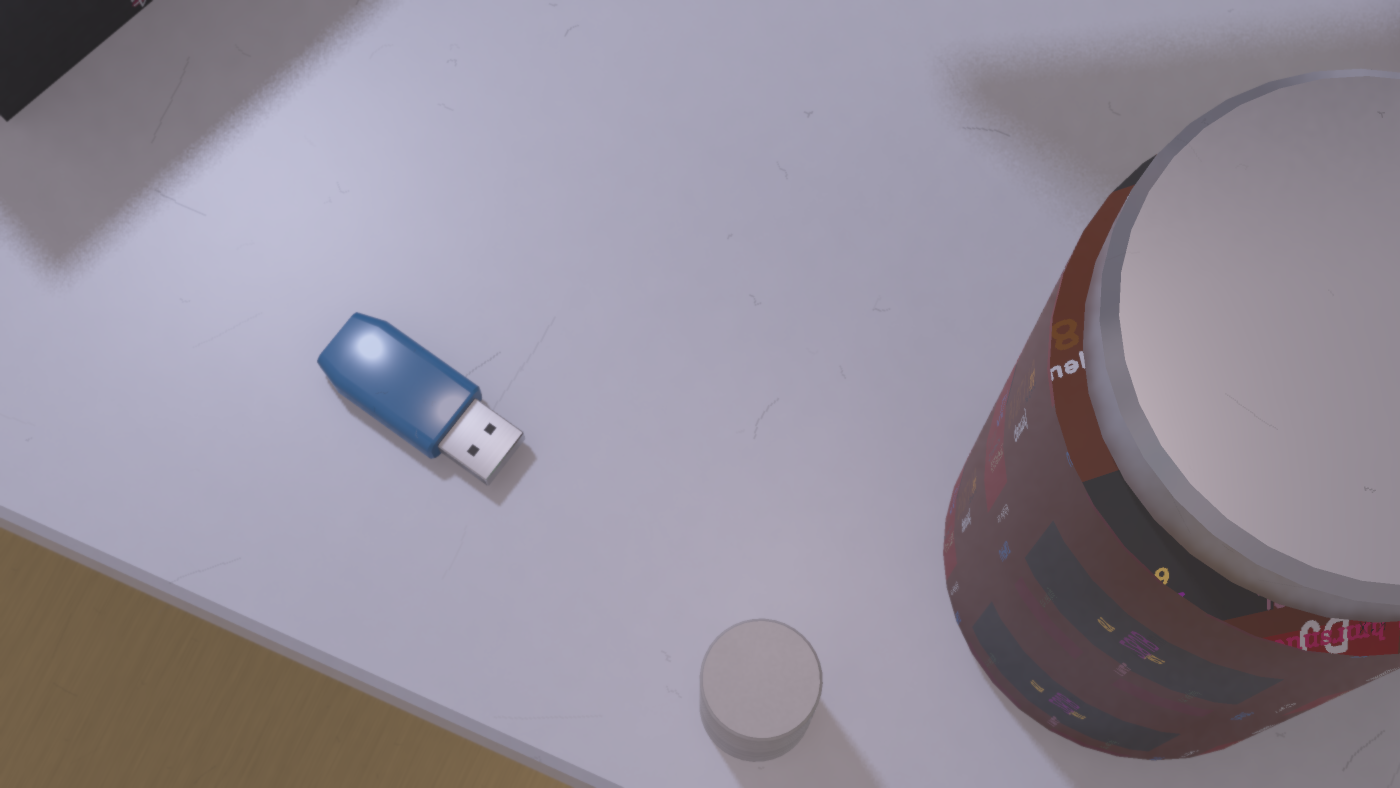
Is the cylinder at (759, 689) out past 18 cm from the camera? -> yep
What's the depth to point (337, 535) (cm)? Answer in a sentence. -> I'd estimate 38.0 cm.
Point (1018, 420) farther than point (1265, 577) by (cm)? Tell me briefly. -> Roughly 4.8 cm farther from the camera.
Estimate the camera's range to the plug at (418, 396). Answer in cm. Tell me briefly. -> 37.9 cm or so.
